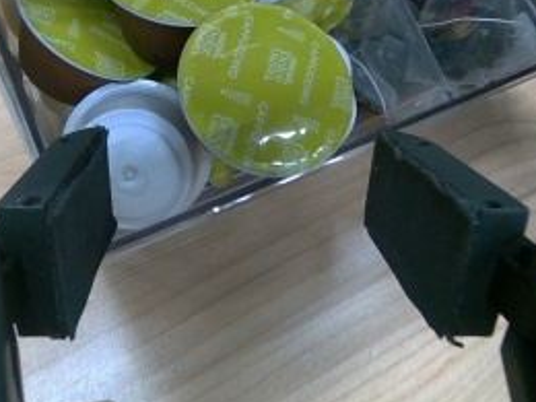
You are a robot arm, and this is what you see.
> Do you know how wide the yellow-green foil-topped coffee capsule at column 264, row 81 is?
53 mm.
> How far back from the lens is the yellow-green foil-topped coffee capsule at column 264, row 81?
127 mm.
